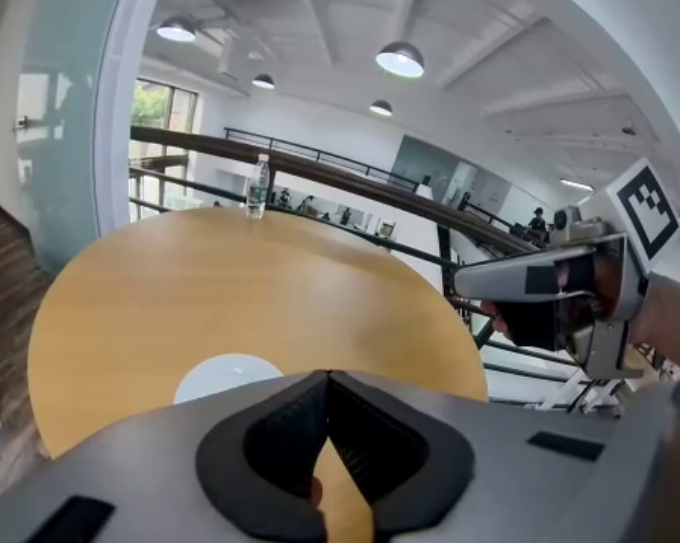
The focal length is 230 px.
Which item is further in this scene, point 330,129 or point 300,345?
point 330,129

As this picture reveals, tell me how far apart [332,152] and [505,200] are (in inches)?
215.21

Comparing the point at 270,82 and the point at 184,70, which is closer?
the point at 184,70

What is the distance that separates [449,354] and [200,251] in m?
0.621

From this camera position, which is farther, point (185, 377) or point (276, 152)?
point (276, 152)

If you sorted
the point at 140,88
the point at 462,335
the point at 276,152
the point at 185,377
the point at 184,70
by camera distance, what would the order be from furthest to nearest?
the point at 184,70 → the point at 140,88 → the point at 276,152 → the point at 462,335 → the point at 185,377

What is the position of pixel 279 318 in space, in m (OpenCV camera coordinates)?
(-0.111, 0.088, 0.409)

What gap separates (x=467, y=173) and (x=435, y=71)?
291.5 centimetres

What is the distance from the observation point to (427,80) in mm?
4521

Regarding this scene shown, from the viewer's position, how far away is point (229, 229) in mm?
642

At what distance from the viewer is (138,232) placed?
1.538 ft

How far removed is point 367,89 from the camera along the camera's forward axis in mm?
4892

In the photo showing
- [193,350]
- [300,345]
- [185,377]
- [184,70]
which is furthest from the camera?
[184,70]

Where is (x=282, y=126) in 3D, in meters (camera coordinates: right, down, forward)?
(-1.593, -4.133, 5.635)

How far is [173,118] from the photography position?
3944 millimetres

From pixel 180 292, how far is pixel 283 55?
6.742 m

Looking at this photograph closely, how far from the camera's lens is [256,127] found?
5.681 metres

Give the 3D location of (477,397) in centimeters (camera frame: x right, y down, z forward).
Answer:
(26.6, 24.3, 37.9)

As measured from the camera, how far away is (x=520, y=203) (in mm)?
6025

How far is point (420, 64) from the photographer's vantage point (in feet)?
5.575

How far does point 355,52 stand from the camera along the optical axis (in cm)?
385.4

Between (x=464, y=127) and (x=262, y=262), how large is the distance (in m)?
6.957

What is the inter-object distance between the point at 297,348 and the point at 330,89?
6.719m
